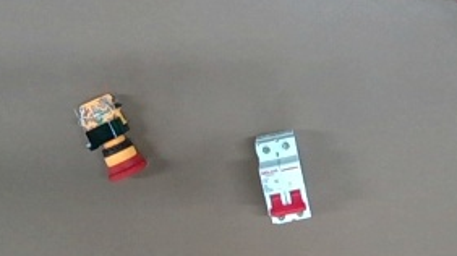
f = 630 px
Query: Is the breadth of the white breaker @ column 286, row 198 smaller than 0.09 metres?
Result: yes
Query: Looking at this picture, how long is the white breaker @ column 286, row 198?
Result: about 0.079 metres
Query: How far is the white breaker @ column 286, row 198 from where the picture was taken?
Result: about 0.538 metres
